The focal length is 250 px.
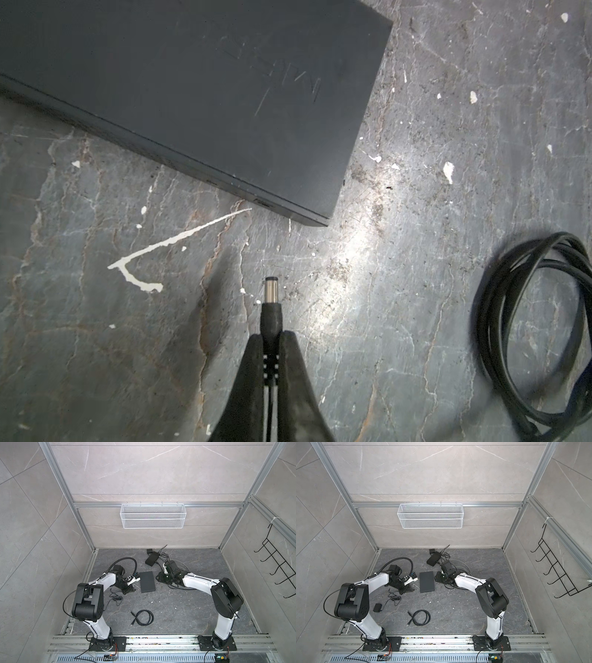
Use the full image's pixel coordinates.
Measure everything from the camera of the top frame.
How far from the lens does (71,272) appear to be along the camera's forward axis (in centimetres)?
10.2

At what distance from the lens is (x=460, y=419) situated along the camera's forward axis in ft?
0.542

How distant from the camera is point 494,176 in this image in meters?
0.177

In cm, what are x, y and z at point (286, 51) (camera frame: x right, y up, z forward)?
(-0.5, 7.2, 11.0)

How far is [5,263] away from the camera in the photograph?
0.309 feet

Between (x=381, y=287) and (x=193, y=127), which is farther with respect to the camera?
(x=381, y=287)

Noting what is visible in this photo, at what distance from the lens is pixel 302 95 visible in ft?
0.368

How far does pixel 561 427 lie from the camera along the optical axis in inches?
6.56

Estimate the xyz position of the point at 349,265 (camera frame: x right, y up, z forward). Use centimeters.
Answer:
(2.9, -2.3, 14.4)

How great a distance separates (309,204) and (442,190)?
0.100 metres

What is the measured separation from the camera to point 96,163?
105mm

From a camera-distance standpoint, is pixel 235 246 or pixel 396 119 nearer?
pixel 235 246

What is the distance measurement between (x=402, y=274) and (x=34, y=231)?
0.611 feet

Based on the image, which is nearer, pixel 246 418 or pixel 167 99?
pixel 246 418

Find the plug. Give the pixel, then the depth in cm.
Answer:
[271, 306], 9.5 cm

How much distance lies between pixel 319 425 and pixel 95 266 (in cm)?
10.8

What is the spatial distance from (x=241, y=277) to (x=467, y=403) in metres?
0.157

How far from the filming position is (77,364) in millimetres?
103
